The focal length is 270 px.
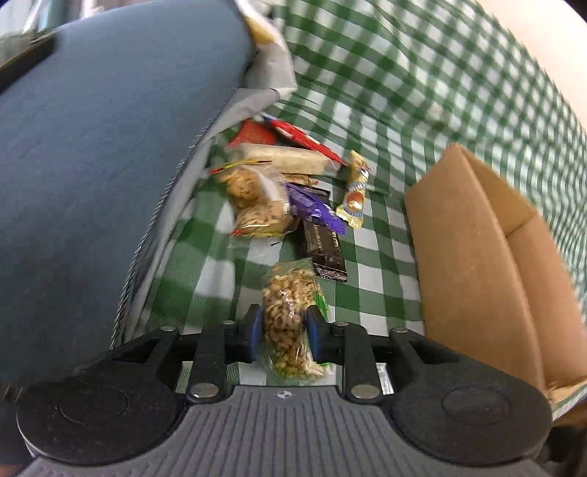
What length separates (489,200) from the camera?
0.367m

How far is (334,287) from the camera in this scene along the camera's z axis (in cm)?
26.8

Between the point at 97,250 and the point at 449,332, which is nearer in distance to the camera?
the point at 97,250

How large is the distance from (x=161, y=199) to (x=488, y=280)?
0.327 meters

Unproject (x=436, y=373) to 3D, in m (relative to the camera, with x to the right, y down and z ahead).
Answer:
(0.042, 0.035, 0.061)

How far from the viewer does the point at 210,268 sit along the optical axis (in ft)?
0.688

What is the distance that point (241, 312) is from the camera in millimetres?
219

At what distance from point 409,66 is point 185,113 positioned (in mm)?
478

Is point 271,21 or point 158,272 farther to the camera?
point 271,21

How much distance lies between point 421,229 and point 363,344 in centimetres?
31.7

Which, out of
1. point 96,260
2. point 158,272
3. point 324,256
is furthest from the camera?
point 324,256

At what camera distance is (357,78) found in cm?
46.5

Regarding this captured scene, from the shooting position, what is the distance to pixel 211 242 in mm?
221

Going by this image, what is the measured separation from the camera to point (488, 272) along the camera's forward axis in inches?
9.05

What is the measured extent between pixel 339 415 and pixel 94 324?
13.3 centimetres

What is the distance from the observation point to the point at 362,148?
0.434 metres

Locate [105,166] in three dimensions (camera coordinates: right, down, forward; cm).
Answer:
(-9.2, -4.0, 11.3)

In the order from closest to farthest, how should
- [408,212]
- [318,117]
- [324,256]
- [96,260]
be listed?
[96,260]
[324,256]
[408,212]
[318,117]

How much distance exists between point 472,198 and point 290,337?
28.6 cm

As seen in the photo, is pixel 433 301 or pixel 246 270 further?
pixel 433 301

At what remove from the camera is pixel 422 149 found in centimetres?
53.0

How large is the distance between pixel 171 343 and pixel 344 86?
564 millimetres

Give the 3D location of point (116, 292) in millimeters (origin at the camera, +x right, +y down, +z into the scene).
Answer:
(-104, 29, 142)
